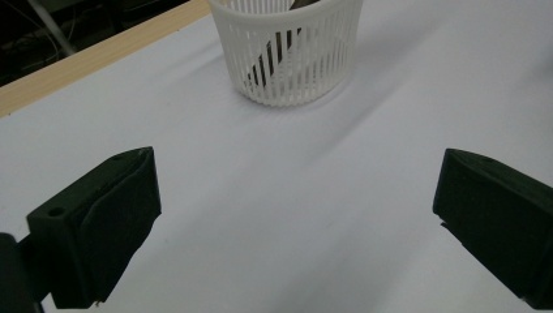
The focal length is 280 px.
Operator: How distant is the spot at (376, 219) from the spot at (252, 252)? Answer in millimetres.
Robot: Approximately 84 mm
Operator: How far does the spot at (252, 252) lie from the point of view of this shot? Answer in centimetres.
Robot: Approximately 17.9 cm
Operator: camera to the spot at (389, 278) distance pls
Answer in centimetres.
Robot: Approximately 16.5 cm
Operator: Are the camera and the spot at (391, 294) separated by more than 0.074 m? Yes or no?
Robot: Yes
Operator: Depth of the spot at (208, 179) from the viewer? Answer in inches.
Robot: Approximately 8.4 in
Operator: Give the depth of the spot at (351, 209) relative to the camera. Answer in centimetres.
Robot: Approximately 19.3 cm
